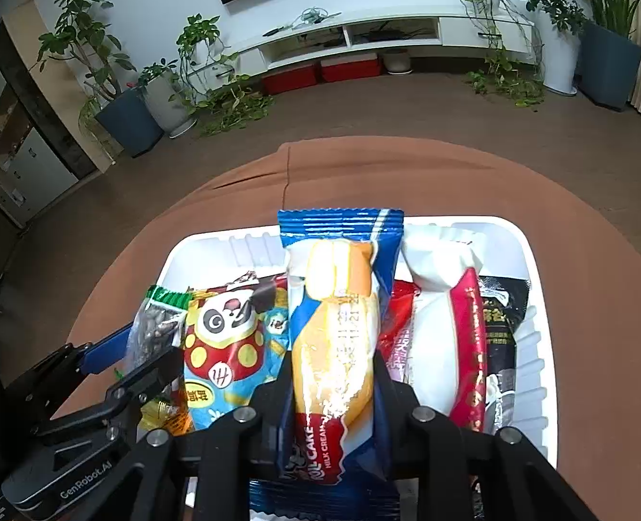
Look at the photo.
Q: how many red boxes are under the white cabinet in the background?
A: two
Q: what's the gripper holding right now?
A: a blue and yellow snack packet
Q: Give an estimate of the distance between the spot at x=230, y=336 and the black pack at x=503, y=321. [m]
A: Approx. 0.144 m.
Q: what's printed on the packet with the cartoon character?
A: it shows a smiling round-eyed character in a red outfit with yellow dots.
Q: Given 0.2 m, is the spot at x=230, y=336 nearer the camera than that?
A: Yes.
